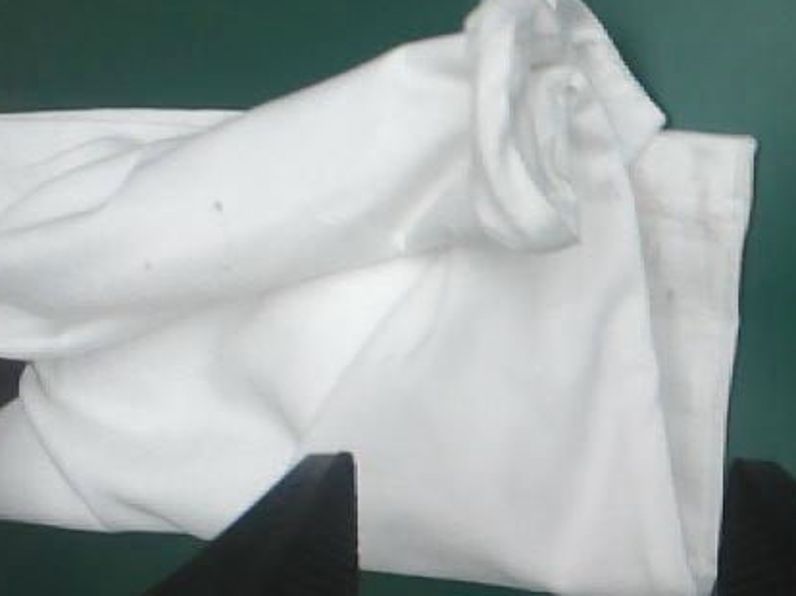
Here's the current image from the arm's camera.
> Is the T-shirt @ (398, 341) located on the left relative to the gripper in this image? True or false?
True
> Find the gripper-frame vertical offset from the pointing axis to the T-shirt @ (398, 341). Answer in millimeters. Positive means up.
-35
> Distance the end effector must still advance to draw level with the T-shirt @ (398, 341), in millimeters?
132
